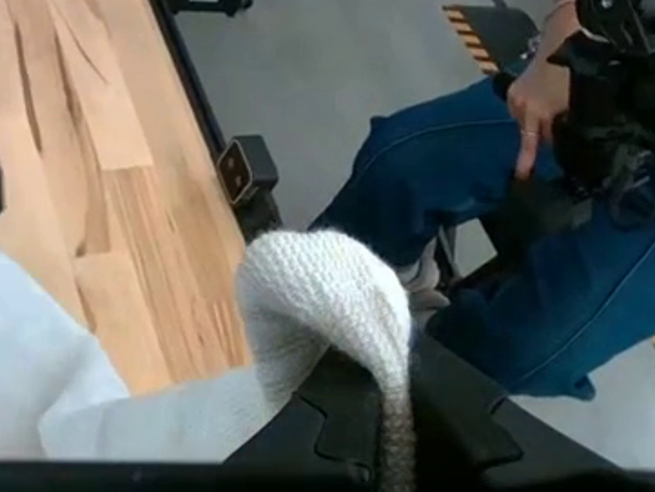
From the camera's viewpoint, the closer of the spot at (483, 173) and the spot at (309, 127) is the spot at (483, 173).
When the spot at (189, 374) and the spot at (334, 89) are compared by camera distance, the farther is the spot at (334, 89).
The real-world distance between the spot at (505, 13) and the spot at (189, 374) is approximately 234 centimeters.
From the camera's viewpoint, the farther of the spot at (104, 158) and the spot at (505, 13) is the spot at (505, 13).
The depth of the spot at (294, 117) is 159 centimeters.
